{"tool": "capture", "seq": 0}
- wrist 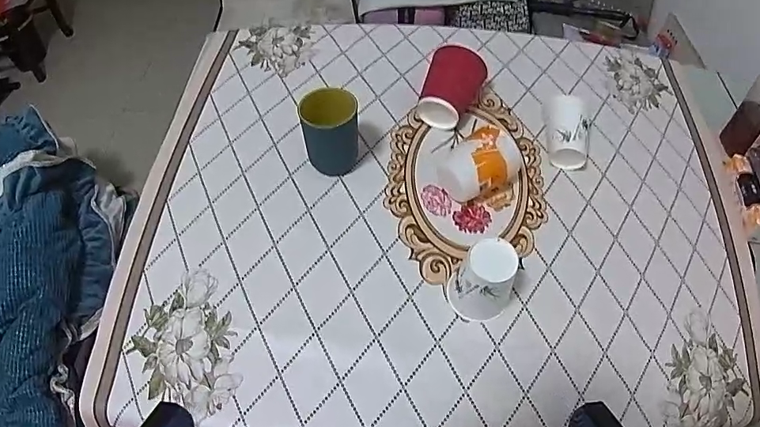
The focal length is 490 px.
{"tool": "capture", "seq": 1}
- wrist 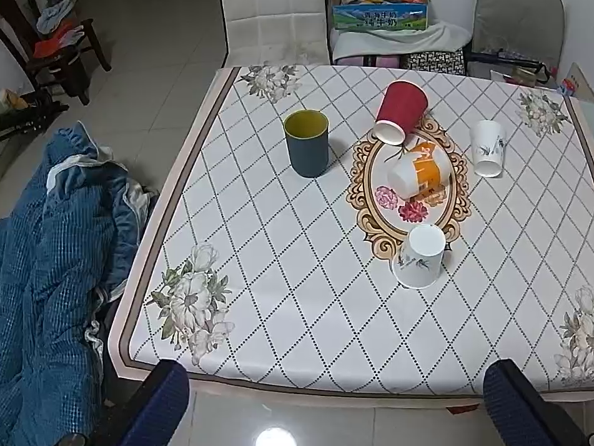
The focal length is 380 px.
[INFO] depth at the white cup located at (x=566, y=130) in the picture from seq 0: 611 mm
